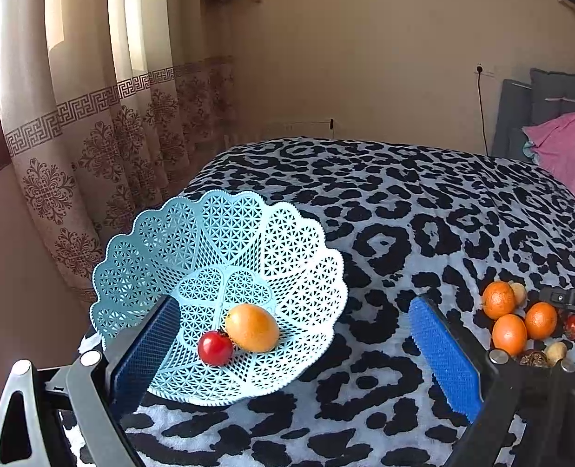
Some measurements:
Q: If you stretched a string from the surface at <142, 380> straight to the basket at pixel <221, 248>, how long would it be? Reply in plain English.
A: That's roughly 232mm.
Q: what is distance of the surface at <142, 380> to the camera
Reply in plain English.
A: 76mm from the camera.
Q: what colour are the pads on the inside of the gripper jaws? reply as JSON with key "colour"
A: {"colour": "blue"}
Q: How far from the camera would you say the surface at <285, 298> is? Reply in plain English.
A: It's about 268mm away.
Q: The surface at <317, 219> or the basket at pixel <221, 248>: which one is farther away from the camera? Reply in plain English.
A: Probably the surface at <317, 219>.
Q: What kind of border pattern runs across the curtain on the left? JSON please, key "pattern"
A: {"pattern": "Greek key"}
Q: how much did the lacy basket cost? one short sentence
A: Can't tell the basket's price from a photo.
